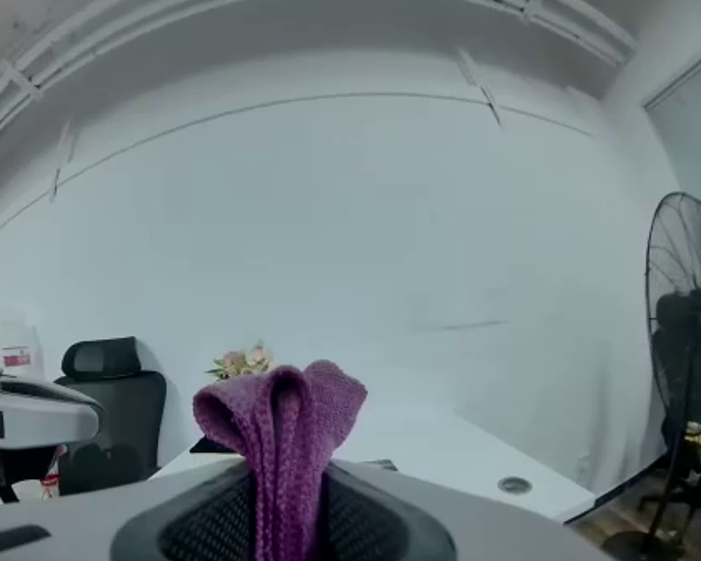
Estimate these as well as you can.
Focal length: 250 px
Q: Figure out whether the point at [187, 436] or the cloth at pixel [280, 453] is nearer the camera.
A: The cloth at pixel [280, 453] is closer to the camera.
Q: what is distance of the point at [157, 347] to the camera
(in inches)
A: The depth is 30.8 inches.
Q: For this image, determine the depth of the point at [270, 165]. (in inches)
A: Maybe 39.1 inches.
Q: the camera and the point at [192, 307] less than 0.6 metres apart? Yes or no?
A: no
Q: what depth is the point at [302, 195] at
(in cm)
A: I'd say 97.2 centimetres.
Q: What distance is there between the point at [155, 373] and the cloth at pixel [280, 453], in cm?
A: Close to 101.7 centimetres.
